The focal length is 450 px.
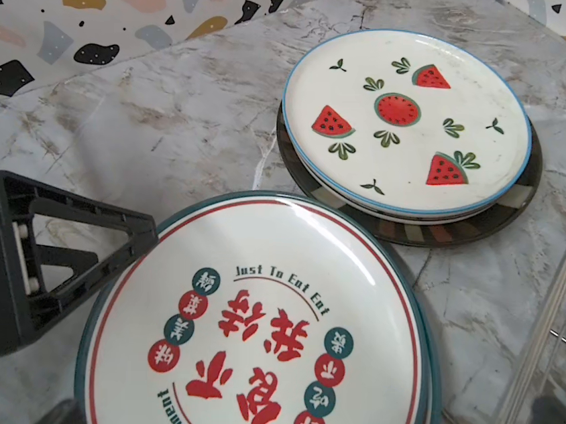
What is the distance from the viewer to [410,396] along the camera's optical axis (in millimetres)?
257

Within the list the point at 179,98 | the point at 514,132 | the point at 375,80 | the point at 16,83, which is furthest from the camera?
the point at 16,83

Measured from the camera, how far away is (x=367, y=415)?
0.854 ft

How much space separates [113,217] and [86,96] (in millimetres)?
256

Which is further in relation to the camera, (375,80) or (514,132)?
(375,80)

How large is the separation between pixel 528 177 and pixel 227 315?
24.9cm

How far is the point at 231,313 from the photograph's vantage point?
0.299 metres

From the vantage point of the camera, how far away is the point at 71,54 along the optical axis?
0.514 meters

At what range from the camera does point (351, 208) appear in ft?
1.098

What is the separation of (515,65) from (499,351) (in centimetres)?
30.9

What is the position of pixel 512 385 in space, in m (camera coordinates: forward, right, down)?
(0.284, 0.144, 0.100)

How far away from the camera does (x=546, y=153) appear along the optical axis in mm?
395

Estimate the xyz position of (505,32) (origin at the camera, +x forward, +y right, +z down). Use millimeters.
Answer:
(499, 264, -199)

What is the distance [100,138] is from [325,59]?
8.44 inches

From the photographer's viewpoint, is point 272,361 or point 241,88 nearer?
point 272,361

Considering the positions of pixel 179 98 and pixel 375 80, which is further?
pixel 179 98

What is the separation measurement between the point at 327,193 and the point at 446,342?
0.126 meters

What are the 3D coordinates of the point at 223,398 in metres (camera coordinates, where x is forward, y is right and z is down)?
(0.272, -0.033, 0.099)

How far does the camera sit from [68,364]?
30.1 centimetres

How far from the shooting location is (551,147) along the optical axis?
1.308ft

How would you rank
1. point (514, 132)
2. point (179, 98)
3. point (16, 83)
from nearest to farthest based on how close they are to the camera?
1. point (514, 132)
2. point (179, 98)
3. point (16, 83)

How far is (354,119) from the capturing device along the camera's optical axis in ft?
1.231

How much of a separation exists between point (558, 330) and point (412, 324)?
113 millimetres
